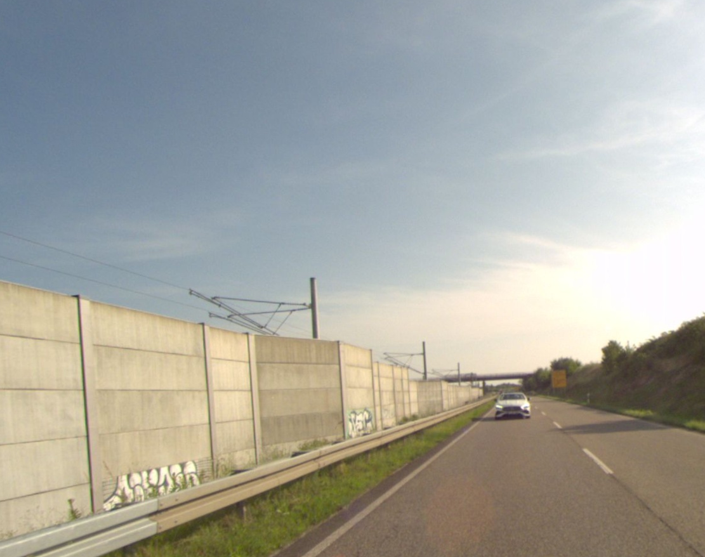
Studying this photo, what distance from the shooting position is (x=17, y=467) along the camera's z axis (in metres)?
12.4

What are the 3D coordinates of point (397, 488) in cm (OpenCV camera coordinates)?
(76, 364, 990)

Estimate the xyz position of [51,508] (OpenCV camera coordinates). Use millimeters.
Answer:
(-5745, 4654, 12892)

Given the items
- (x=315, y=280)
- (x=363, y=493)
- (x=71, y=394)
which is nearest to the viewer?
(x=363, y=493)

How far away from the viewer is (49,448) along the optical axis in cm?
1318

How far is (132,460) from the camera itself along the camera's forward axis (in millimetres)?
15343

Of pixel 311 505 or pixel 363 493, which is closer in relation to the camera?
pixel 311 505

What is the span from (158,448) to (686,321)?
136ft

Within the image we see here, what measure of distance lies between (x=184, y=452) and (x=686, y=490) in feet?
45.4

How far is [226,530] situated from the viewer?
7.04m

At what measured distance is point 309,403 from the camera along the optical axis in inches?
947

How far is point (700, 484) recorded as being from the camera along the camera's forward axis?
7697 mm

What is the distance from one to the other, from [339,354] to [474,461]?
1370 centimetres

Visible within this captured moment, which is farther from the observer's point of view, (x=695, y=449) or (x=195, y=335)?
(x=195, y=335)

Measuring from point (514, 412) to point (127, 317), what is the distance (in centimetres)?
1829

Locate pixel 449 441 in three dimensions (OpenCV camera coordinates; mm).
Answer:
(3067, 5191, 18030)

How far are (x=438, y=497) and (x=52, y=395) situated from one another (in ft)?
28.3

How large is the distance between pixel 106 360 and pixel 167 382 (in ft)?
7.52

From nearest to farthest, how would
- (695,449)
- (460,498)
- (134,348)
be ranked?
1. (460,498)
2. (695,449)
3. (134,348)

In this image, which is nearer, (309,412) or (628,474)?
(628,474)

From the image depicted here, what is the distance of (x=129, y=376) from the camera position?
1587cm

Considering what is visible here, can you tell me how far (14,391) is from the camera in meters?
12.8

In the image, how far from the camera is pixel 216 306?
2995 cm
